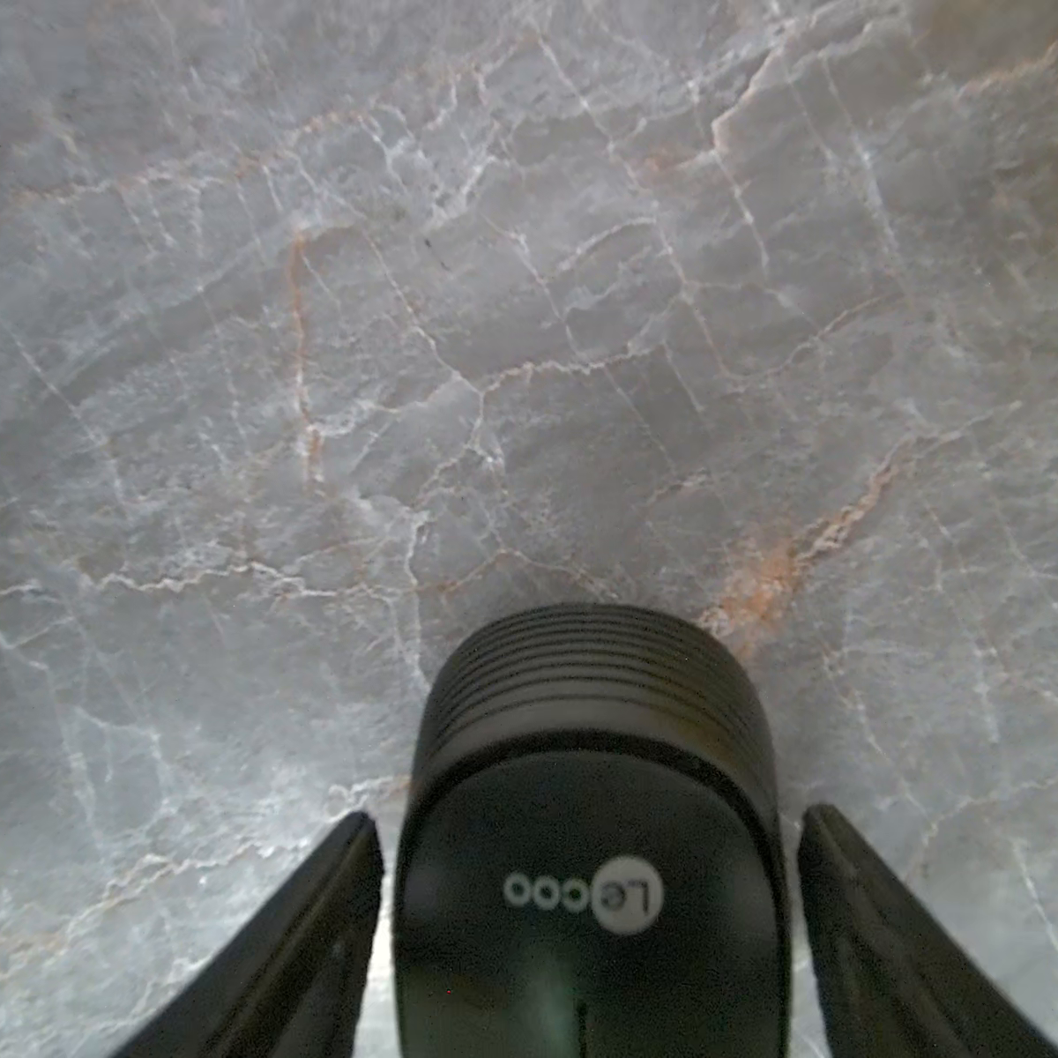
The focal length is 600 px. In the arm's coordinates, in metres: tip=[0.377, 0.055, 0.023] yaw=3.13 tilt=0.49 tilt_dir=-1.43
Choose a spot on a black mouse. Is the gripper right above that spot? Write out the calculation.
Black mouse: at (590, 870)
Spot straight below the gripper: (580, 853)
Gap right in the picture ≈ 0.003 m
Gap up in the picture ≈ 0.007 m, after correcting for the viewing angle (in raw pixels, the point is below the landing spot)
Picture right, in the arm's axes = (cos(yaw), sin(yaw)) = (cos(3.13), sin(3.13)) = (-1.000, 0.012)
Picture up, in the arm's axes = (-sin(yaw), cos(yaw)) = (-0.012, -1.000)
Move = gap right * picture right + gap up * picture up = 0.003 * (-1.000, 0.012) + 0.007 * (-0.012, -1.000) = (-0.003, -0.007) m
Target = tip + move = (0.377, 0.055) + (-0.003, -0.007) = (0.374, 0.048) m
Distance to move = sqrt((-0.003)^2 + (-0.007)^2) = 0.008 m
Lined up (within 0.02 m)? 0.008 < 0.02, so yes
